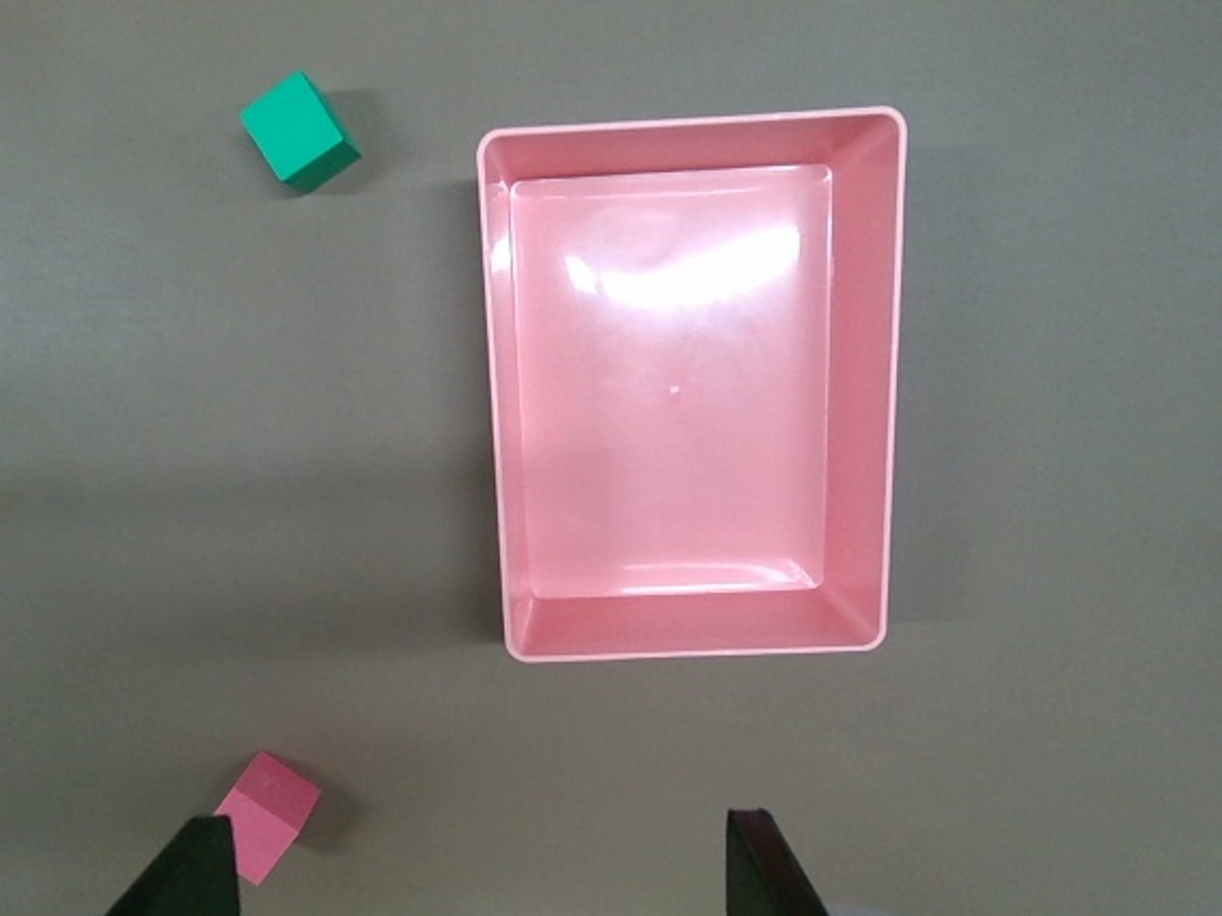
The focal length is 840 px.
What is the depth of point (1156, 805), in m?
0.649
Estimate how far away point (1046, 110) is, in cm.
54.2
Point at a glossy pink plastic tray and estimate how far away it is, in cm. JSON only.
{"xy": [869, 389], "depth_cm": 52.4}
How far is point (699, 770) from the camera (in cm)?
66.0
